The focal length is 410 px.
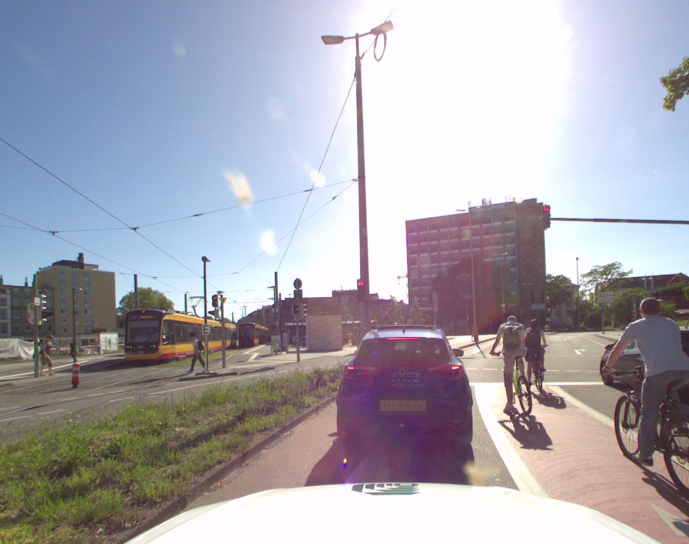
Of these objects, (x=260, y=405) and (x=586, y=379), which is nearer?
(x=260, y=405)

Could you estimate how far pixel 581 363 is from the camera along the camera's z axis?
15084 millimetres

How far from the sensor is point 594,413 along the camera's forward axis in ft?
21.6

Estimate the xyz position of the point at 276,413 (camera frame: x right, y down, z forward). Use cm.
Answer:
(-116, 240, 686)

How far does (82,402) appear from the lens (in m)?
10.7

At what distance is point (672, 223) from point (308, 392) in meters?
15.0

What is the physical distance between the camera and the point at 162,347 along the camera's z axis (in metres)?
25.5

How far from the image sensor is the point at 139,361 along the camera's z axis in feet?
82.0

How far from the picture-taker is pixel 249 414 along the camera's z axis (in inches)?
248

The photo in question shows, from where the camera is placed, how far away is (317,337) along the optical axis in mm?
32380

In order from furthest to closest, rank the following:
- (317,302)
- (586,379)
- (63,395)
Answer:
(317,302) → (63,395) → (586,379)

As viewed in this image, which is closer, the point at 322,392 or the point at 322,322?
the point at 322,392

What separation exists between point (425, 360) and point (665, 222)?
584 inches

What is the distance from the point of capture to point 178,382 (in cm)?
1427

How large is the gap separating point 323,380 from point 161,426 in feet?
15.8

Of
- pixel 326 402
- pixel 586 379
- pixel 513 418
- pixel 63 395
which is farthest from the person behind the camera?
pixel 63 395

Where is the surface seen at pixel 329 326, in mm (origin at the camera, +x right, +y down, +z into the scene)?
(-1122, 4381, 32624)

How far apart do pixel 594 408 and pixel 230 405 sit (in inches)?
264

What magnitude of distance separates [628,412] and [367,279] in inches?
424

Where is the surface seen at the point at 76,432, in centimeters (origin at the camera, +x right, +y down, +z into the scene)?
(-365, 219, 568)

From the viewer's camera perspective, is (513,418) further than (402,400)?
Yes

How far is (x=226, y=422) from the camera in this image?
6.01m

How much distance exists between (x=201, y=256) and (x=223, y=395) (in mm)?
9794
